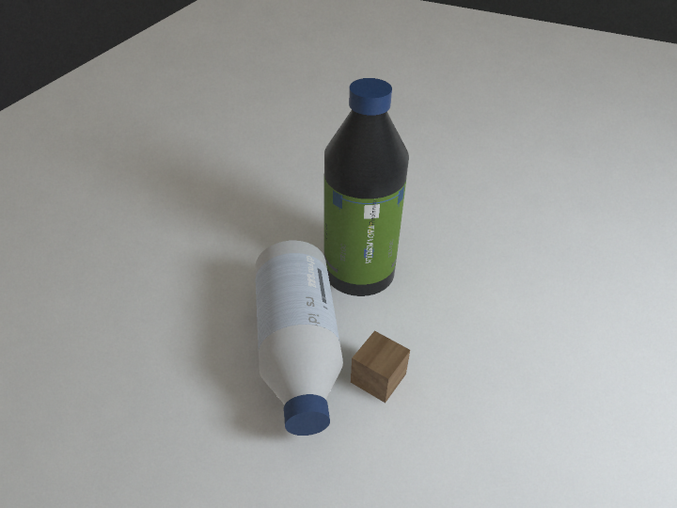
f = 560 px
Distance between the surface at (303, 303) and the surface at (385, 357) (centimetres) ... 7
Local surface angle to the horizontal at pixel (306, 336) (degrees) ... 8
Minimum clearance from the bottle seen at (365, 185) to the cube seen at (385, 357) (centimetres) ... 6
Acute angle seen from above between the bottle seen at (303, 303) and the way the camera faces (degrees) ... 9
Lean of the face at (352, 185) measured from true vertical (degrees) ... 0
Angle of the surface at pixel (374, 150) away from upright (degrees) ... 29
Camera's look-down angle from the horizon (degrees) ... 44
